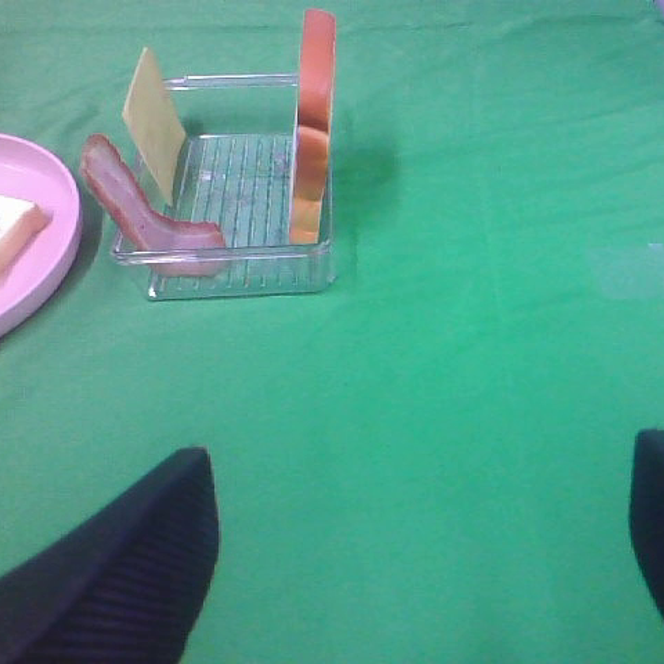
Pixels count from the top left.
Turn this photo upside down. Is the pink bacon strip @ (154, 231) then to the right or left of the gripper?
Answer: right
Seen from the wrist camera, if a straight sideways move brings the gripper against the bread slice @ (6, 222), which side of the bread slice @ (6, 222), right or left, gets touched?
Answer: right
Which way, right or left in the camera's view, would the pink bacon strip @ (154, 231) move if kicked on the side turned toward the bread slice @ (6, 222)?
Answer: right
